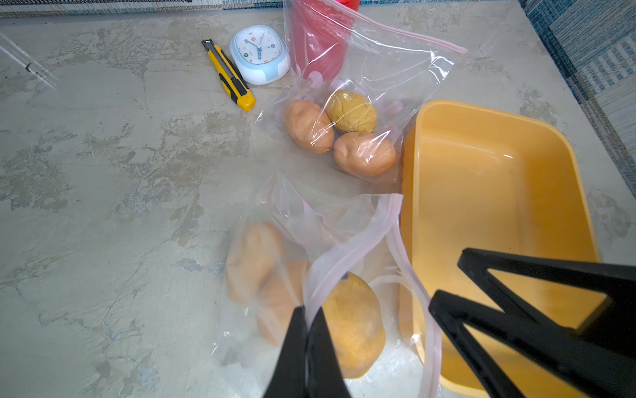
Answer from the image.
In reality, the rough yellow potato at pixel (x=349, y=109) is 8.0 cm wide.
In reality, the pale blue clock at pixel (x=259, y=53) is 9.6 cm wide.
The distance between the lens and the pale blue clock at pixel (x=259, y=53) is 39.4 cm.
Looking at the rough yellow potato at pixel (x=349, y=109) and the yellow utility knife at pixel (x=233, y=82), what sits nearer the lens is the rough yellow potato.
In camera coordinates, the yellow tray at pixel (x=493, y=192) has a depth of 38.3 cm.
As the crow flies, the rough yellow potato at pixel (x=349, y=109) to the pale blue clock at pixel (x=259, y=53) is 19.8 cm.
